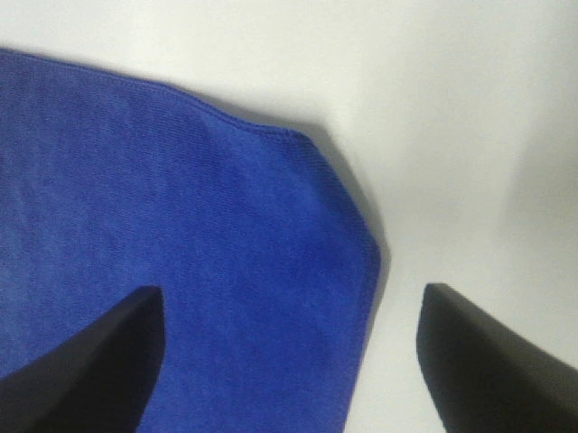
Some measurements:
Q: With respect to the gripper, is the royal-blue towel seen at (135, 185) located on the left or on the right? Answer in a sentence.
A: Relative to the gripper, the royal-blue towel is on the left.
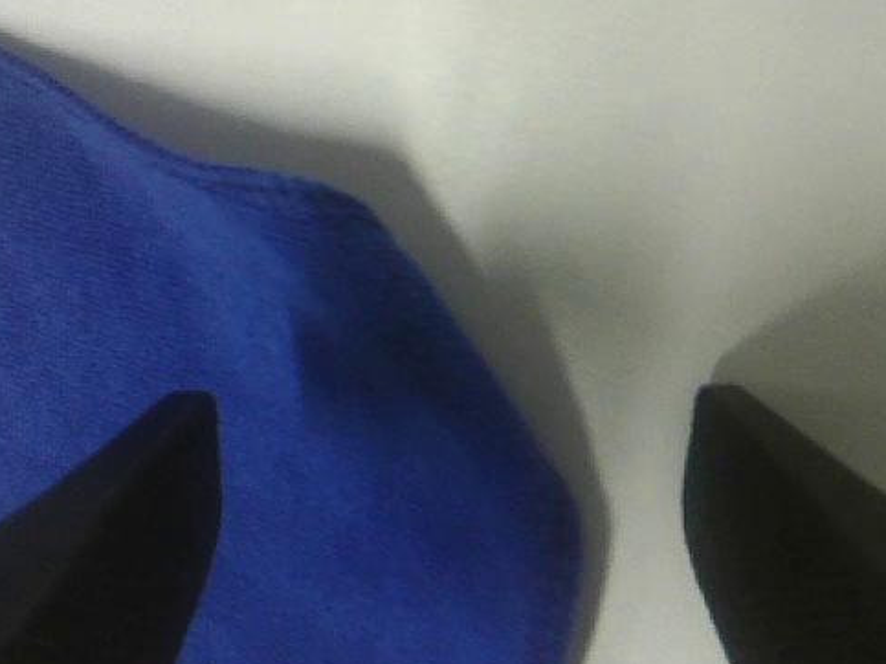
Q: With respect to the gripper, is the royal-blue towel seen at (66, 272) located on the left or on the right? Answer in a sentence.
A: Relative to the gripper, the royal-blue towel is on the left.
